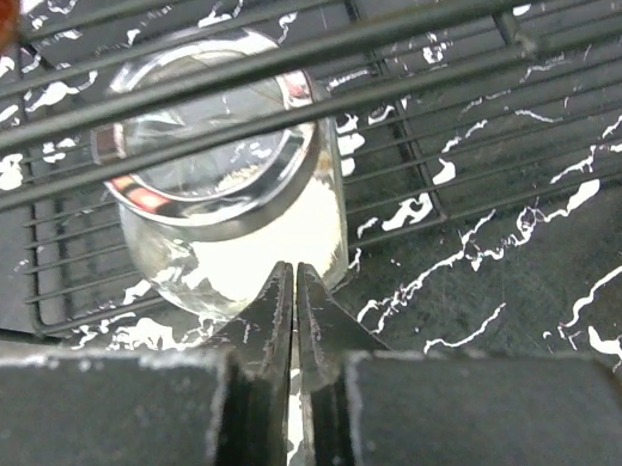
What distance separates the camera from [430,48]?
277 millimetres

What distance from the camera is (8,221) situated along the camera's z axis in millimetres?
269

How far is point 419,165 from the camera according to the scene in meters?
0.255

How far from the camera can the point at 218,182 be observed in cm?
13.1

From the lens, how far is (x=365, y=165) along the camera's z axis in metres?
0.259

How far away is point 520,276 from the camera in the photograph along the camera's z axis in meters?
0.234

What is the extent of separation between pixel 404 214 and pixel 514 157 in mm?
68

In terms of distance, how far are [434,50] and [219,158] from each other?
7.72 inches

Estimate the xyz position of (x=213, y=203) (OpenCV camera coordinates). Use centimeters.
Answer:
(-2.7, -0.8, 13.0)

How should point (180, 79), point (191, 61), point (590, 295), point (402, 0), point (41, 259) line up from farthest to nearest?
point (402, 0) > point (41, 259) > point (590, 295) > point (191, 61) > point (180, 79)

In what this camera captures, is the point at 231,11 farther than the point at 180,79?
Yes

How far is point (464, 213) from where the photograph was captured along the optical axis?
0.243 meters

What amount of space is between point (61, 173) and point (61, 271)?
6.1cm

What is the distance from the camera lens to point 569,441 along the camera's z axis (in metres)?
0.031

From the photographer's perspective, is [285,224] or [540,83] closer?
[285,224]

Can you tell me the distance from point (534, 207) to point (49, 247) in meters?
0.265

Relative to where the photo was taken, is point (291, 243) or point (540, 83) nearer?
point (291, 243)

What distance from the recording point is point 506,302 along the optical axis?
23.1 cm

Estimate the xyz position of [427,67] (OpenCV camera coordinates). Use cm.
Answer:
(6.9, -9.8, 27.4)

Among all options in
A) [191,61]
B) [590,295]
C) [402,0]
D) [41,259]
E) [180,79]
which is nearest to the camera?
[180,79]

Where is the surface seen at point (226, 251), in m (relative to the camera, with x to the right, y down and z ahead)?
(-0.027, 0.006, 0.149)

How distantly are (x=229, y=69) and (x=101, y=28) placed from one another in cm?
27.5

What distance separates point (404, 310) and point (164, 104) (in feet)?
0.576
